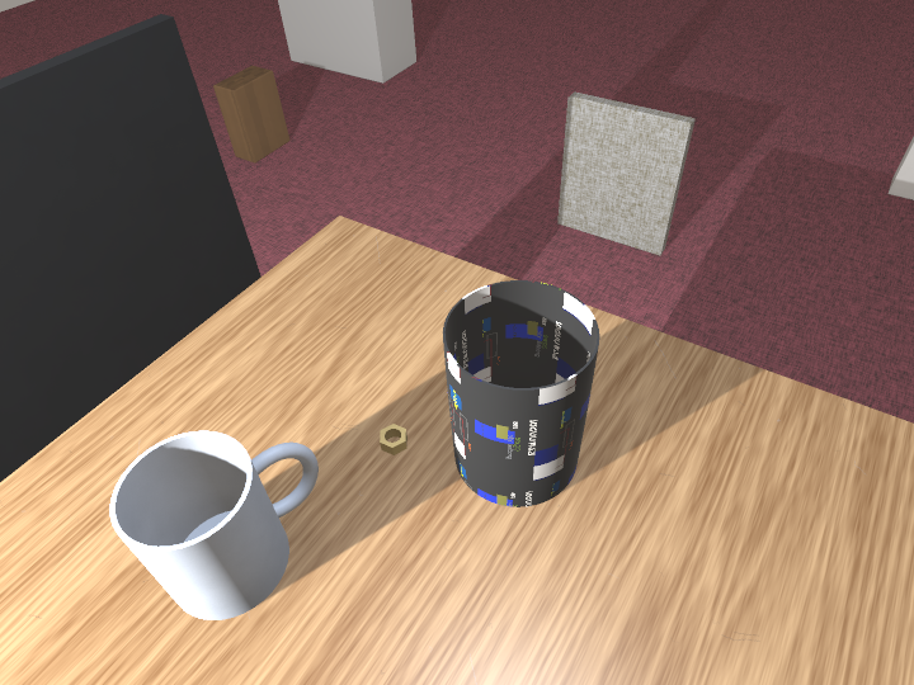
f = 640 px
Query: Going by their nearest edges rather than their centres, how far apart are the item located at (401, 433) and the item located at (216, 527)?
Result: 60 mm
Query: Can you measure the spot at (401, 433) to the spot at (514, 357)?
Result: 102 mm
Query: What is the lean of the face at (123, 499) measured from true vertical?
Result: 1 degree
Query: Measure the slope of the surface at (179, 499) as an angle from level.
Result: 90 degrees
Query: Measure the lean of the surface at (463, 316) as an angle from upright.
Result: 0 degrees
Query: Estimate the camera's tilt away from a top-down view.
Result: 44 degrees
